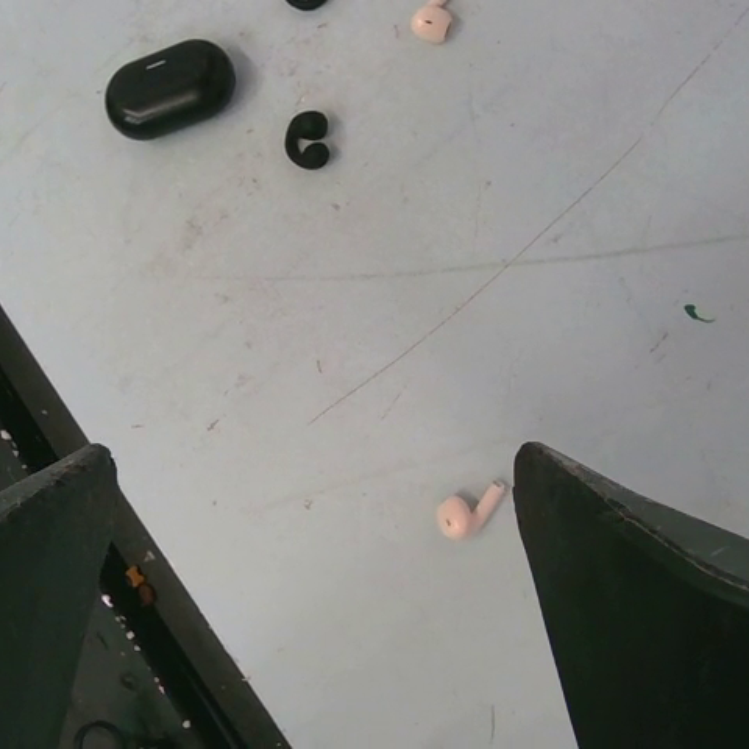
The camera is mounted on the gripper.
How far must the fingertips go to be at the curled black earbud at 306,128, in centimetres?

approximately 21.2 cm

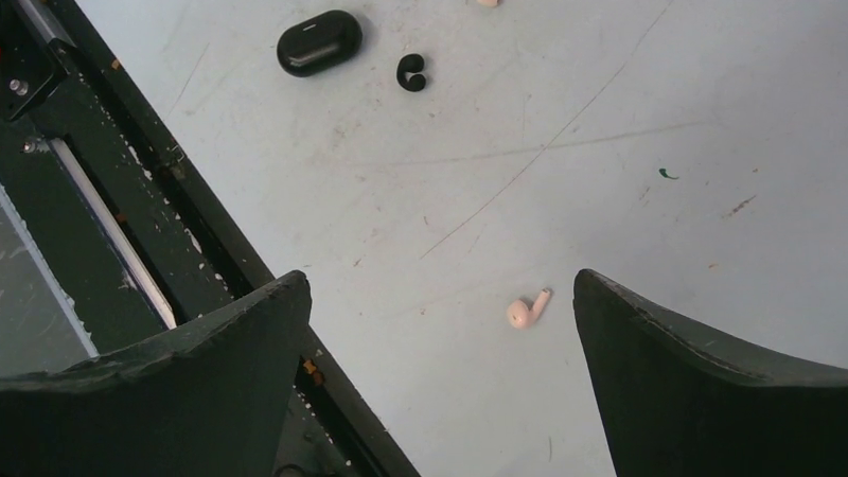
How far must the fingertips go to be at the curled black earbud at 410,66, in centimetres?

approximately 22.2 cm

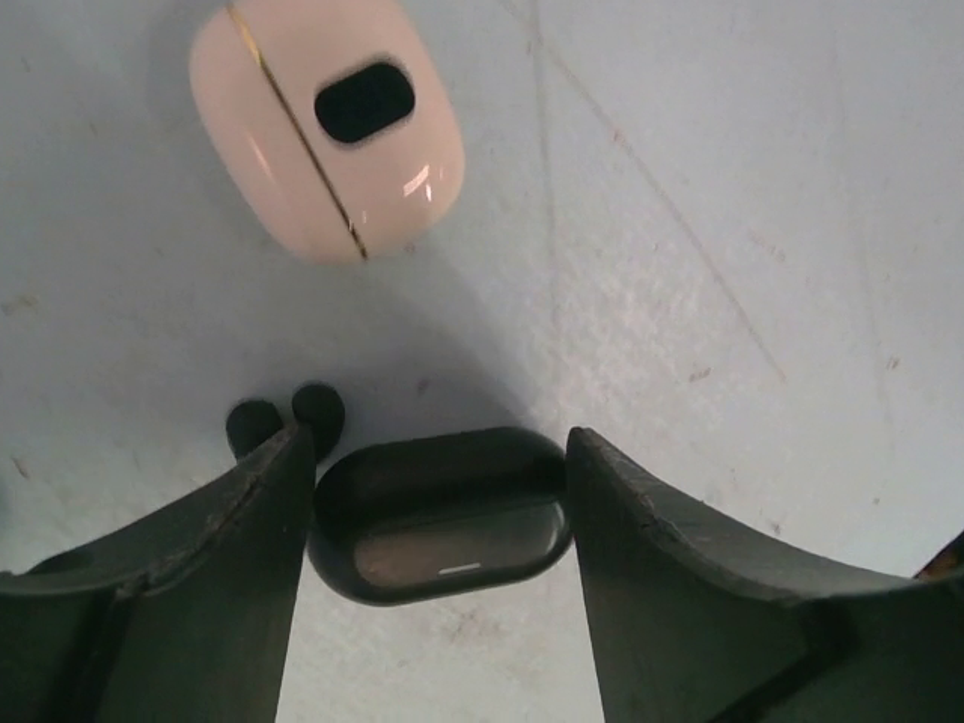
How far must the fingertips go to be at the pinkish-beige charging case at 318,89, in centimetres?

approximately 7.8 cm

